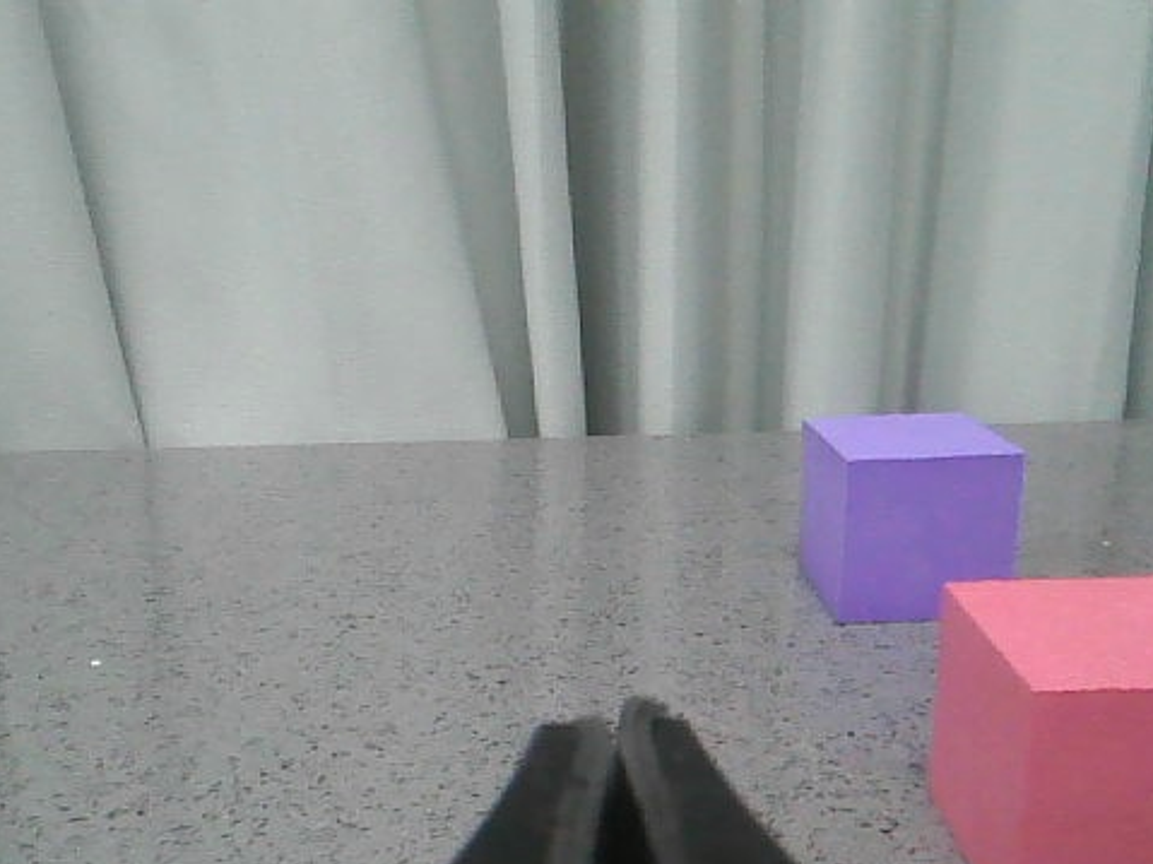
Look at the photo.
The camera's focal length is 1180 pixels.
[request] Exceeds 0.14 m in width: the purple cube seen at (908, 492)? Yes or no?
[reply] No
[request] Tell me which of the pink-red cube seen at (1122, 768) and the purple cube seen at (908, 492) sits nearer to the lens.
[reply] pink-red cube
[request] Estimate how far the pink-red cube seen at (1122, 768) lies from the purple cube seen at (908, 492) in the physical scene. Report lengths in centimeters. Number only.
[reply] 16.6
